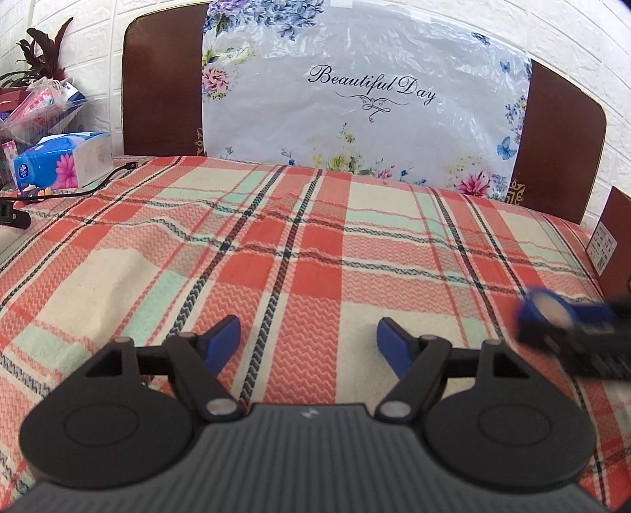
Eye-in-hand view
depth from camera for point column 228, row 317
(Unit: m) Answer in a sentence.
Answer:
From the viewpoint of this photo, point column 228, row 317 is 0.136 m away.
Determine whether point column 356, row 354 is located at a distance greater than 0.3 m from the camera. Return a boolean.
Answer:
False
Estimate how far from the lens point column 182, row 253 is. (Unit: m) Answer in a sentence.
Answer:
The picture puts point column 182, row 253 at a depth of 0.197 m.
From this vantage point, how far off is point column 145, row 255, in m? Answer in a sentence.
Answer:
The distance from the camera to point column 145, row 255 is 0.183 m.
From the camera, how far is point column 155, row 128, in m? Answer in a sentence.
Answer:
Relative to the camera, point column 155, row 128 sits at a depth of 0.388 m.
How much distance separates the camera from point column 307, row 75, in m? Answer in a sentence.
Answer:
The camera is separated from point column 307, row 75 by 0.328 m.
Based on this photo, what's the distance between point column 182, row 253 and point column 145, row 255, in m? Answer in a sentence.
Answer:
Measured in 3D, the distance from point column 182, row 253 to point column 145, row 255 is 0.027 m.
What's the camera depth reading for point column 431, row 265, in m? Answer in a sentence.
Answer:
The z-distance from the camera to point column 431, row 265 is 0.211 m.
